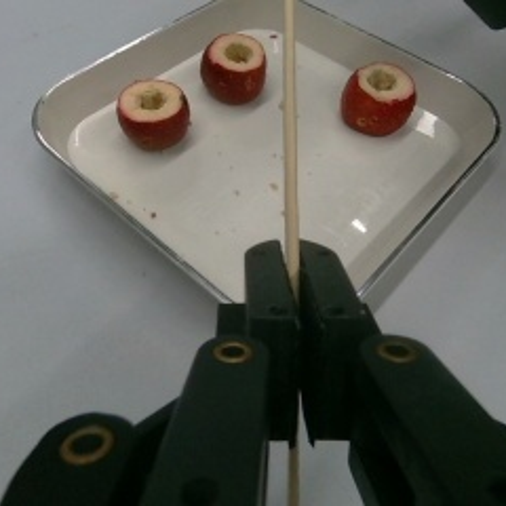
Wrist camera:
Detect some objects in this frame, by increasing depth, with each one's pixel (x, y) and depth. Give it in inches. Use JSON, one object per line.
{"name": "white metal tray", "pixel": [203, 203], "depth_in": 7.0}
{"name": "red cored apple", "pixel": [154, 114], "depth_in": 7.0}
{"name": "red cored apple", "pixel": [378, 100], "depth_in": 7.3}
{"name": "red cored apple", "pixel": [232, 68], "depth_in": 7.6}

